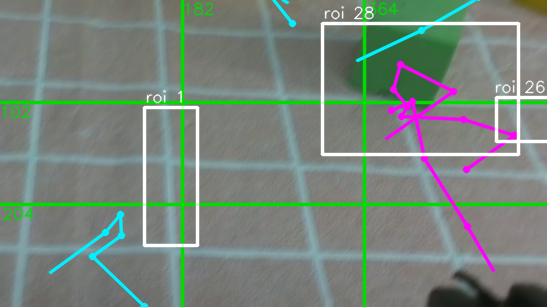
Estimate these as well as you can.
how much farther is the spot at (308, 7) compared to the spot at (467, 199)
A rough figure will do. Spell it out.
Seven centimetres.
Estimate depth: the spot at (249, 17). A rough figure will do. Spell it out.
Thirty-five centimetres.
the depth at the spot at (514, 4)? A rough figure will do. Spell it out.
Forty centimetres.
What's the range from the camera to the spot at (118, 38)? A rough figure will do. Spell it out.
Thirty-two centimetres.
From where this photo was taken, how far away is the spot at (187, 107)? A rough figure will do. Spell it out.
Thirty centimetres.
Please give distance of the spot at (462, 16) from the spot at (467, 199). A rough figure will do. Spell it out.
Seven centimetres.
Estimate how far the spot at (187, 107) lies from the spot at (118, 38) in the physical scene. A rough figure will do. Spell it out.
Five centimetres.
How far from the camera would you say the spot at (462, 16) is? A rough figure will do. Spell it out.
Thirty-two centimetres.
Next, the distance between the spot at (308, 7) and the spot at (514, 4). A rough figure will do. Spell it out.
Ten centimetres.
